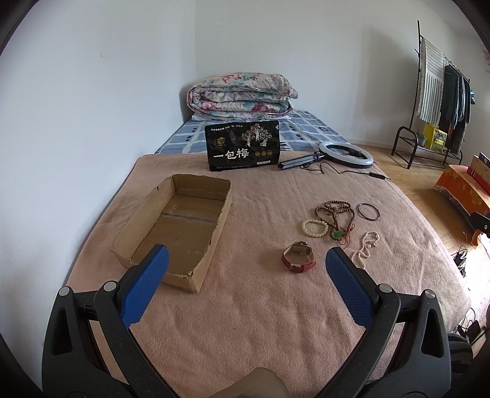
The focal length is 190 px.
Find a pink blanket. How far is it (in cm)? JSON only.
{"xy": [254, 314], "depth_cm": 24.8}
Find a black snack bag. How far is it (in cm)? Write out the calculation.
Position in the image: (247, 144)
Edge pixels: (206, 148), (279, 141)
Span in pixels = sqrt((279 - 206)^2 + (148 - 141)^2) = 73 px
True span: about 23.5 cm
Depth = focal length * true span / span in pixels = 190 * 23.5 / 73 = 61.2 cm
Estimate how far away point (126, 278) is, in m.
0.073
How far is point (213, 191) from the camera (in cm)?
45.8
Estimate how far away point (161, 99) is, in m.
0.811
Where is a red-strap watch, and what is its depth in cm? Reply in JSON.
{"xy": [298, 252], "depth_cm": 34.3}
